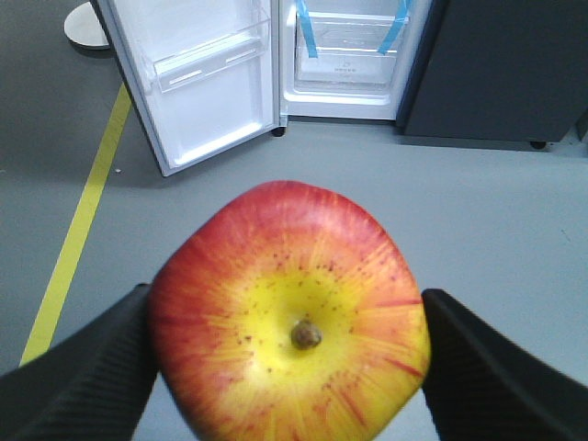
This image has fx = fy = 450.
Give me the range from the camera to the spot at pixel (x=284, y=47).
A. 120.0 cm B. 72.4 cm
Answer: A. 120.0 cm
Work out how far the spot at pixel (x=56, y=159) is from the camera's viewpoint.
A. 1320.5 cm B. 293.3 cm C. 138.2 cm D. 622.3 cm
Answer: C. 138.2 cm
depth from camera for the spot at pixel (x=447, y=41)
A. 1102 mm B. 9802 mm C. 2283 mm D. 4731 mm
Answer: A. 1102 mm
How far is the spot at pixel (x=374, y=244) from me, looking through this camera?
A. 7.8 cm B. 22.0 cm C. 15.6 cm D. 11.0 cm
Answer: D. 11.0 cm
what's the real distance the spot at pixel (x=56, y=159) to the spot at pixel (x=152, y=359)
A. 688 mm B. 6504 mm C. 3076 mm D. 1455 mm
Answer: D. 1455 mm
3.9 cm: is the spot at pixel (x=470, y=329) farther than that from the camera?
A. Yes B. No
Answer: A. Yes
